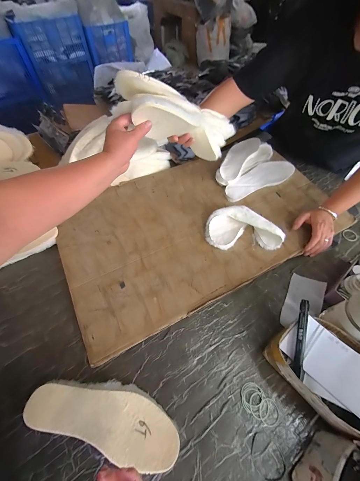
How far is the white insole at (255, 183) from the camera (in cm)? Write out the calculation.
Endpoints: (224, 192), (292, 164)
True size ≈ 25.5 cm
Size in the image = sqrt((292 - 224)^2 + (192 - 164)^2) = 74 px
Focal length ≈ 210 px
Depth = focal length * true size / size in the image = 210 * 25.5 / 74 = 72.4 cm
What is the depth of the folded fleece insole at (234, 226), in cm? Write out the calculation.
Endpoints: (205, 233), (285, 234)
True size ≈ 23.0 cm
Size in the image = sqrt((285 - 205)^2 + (234 - 233)^2) = 80 px
Depth = focal length * true size / size in the image = 210 * 23.0 / 80 = 60.4 cm
